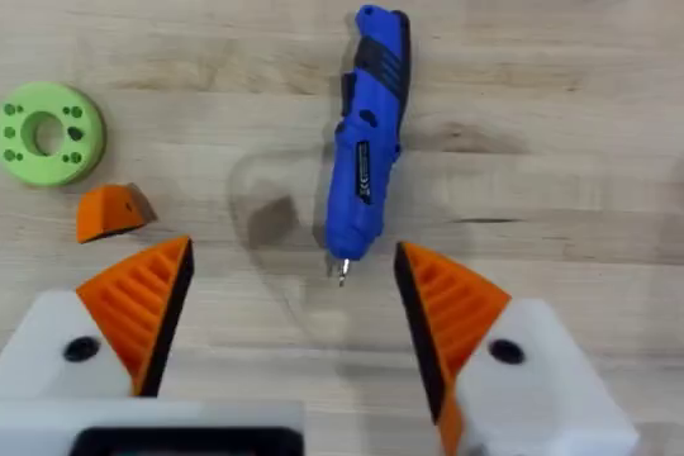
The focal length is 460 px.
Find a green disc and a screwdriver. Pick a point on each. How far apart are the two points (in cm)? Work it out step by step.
Green disc: pixel (43, 100), depth ≈ 39.0 cm
Screwdriver: pixel (375, 82), depth ≈ 36.5 cm
Offset in the image plane ≈ 27.4 cm
Depth offset = 39.0 − 36.5 = 2.5 cm
Distance = √(offset in the image plane² + depth offset²) = √(27.4² + 2.5²) = 27.5 cm
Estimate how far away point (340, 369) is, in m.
0.421
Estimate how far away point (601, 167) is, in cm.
40.2
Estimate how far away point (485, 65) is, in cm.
39.9
